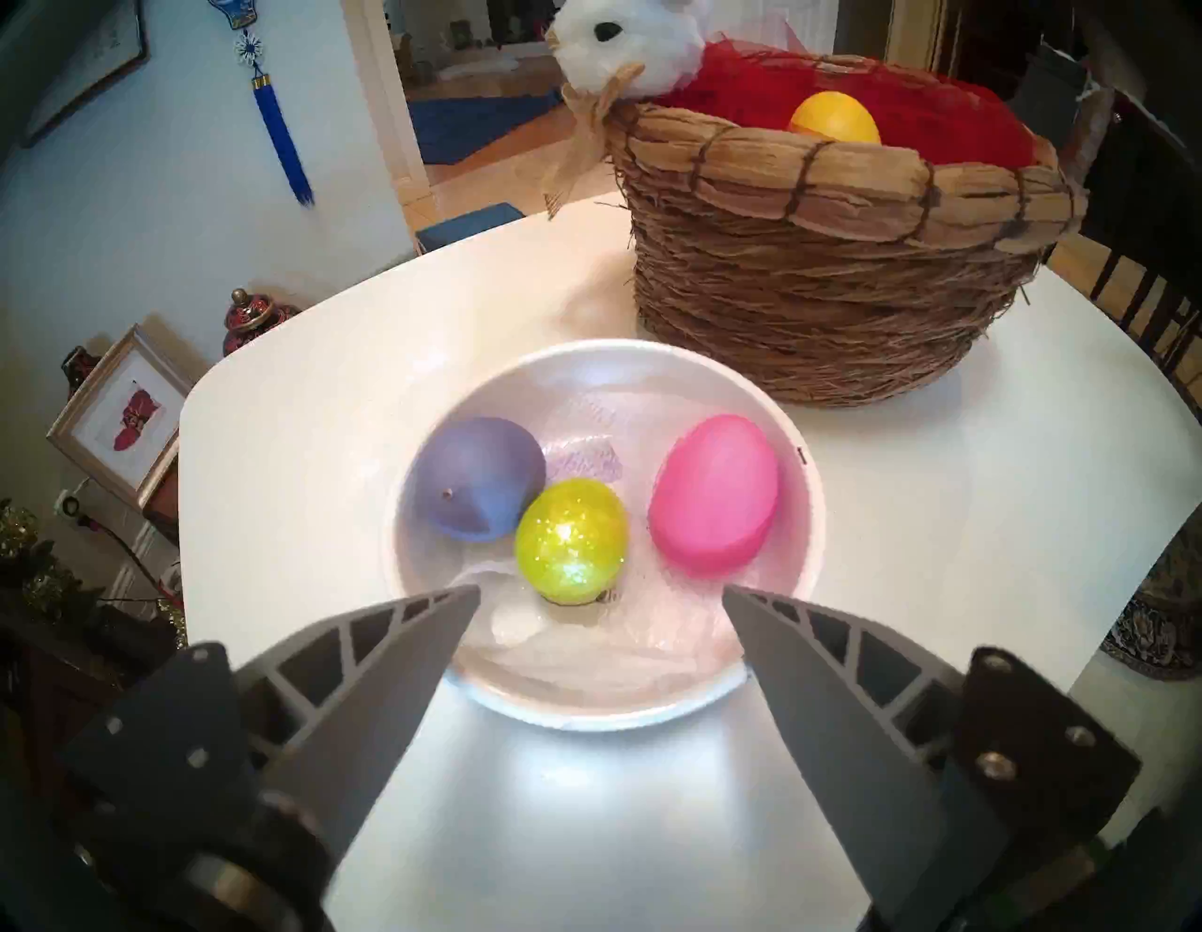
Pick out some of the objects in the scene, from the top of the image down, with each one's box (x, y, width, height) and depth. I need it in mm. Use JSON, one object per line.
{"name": "white plush bunny", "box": [553, 0, 155, 98], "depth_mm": 150}
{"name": "blue tassel ornament", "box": [235, 28, 80, 179], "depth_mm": 827}
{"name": "red tulle fabric", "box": [655, 39, 378, 130], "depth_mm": 200}
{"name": "yellow glitter egg", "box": [788, 91, 93, 53], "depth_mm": 155}
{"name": "brown wicker basket", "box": [604, 102, 482, 304], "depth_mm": 156}
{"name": "red decorative jar", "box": [223, 288, 77, 68], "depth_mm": 905}
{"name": "white bowl", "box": [391, 340, 435, 391], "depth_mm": 184}
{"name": "pink egg", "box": [648, 415, 131, 162], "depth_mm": 138}
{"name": "purple egg", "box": [412, 417, 134, 125], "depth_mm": 139}
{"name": "yellow glitter egg", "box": [515, 478, 113, 127], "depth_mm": 132}

